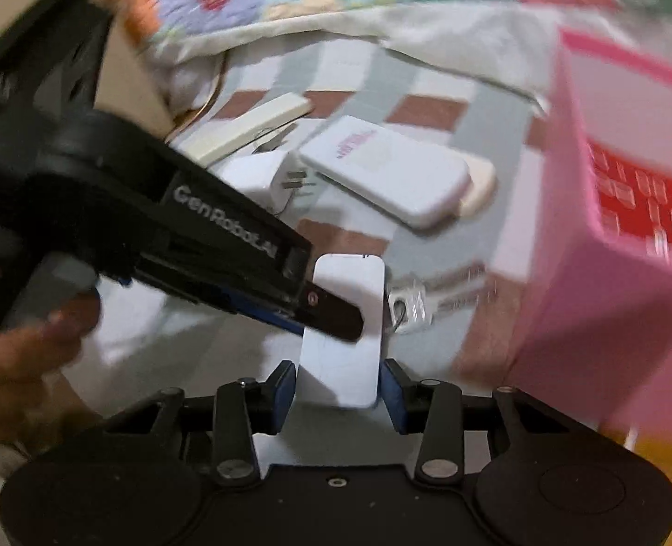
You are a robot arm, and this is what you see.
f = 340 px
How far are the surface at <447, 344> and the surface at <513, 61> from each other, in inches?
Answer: 11.8 in
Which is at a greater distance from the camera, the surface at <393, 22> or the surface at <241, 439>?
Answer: the surface at <393, 22>
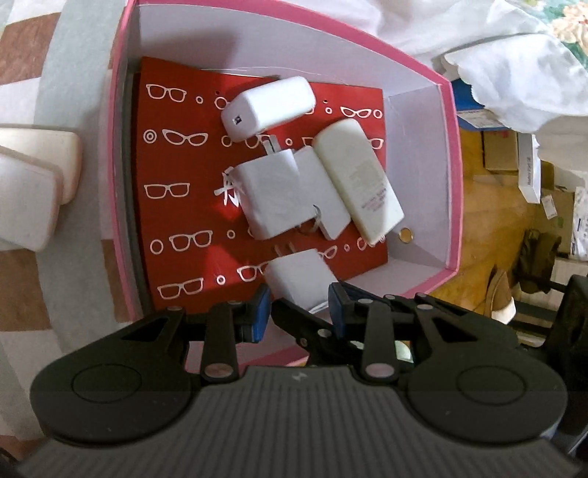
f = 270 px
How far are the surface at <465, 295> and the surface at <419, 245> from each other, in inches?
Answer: 16.4 in
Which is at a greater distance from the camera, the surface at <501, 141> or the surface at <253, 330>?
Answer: the surface at <501, 141>
